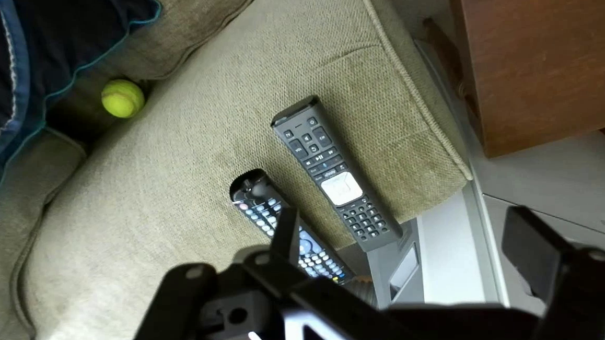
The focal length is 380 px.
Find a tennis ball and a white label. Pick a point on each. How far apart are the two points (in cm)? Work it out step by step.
Tennis ball: at (123, 98), depth ≈ 62.5 cm
White label: at (342, 189), depth ≈ 38.9 cm
Gap across the image ≈ 37.7 cm
Depth gap = 62.5 − 38.9 = 23.6 cm
Distance = √(gap across the image² + depth gap²) = √(37.7² + 23.6²) = 44.5 cm
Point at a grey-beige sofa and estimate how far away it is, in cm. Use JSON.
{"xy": [152, 204], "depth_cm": 47.5}
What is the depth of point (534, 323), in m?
0.090
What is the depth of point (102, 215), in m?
0.516
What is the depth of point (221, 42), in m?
0.534
